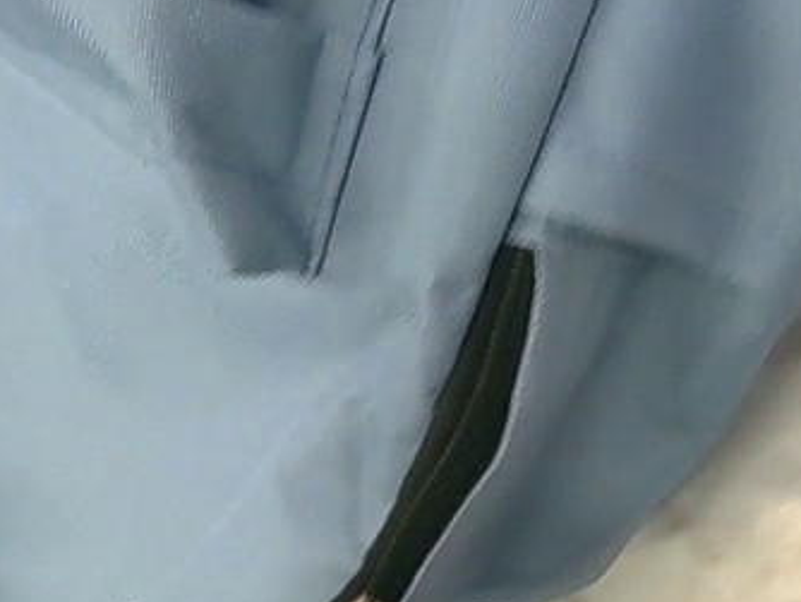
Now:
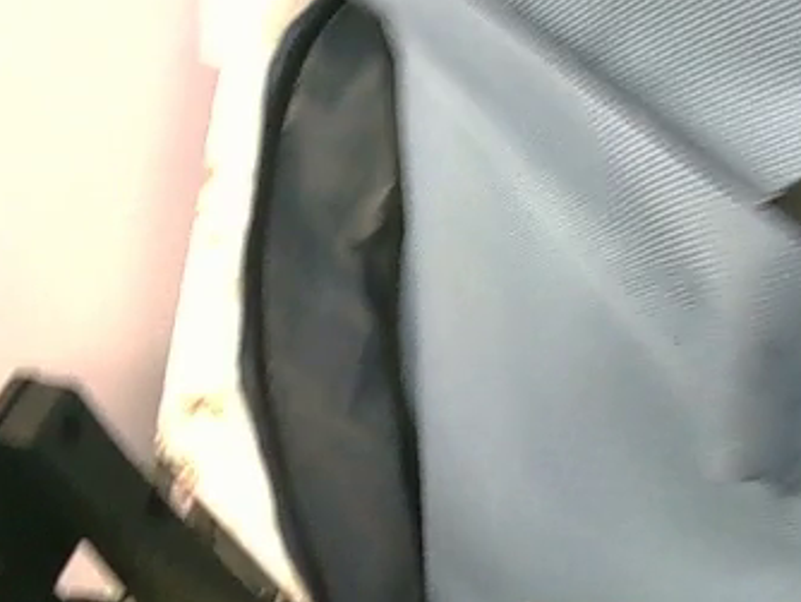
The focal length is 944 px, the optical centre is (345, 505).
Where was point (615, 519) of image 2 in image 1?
[187, 359]
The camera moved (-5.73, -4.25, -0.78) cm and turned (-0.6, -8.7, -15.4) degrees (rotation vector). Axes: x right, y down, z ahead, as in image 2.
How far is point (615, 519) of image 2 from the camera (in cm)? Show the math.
Match in image 1: (187, 359)
Lens distortion: small
Without the rotation = (187, 359) rotated by (0.6, 8.7, 15.4) degrees = (375, 333)
Parallax in x = 375 − 615 = -240 px
Pixels from centre = 375 − 345 = 30 px
Depth = (focal length × move right − pixels from centre × move ahead) / parallax = (944 × (-5.73) − 30 × (-0.78)) / (-240) = (-5409.12 − (-23.4)) / (-240) = -5385.72 / (-240) = 22.4 cm
